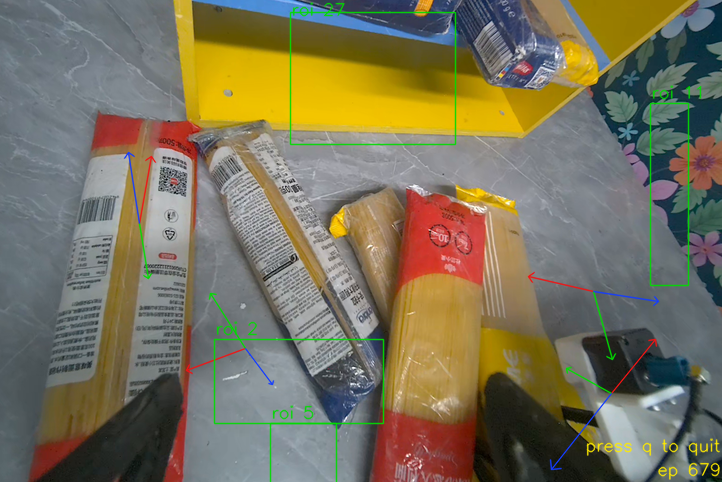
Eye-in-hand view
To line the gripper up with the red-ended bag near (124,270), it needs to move 15.1 centimeters to the left.
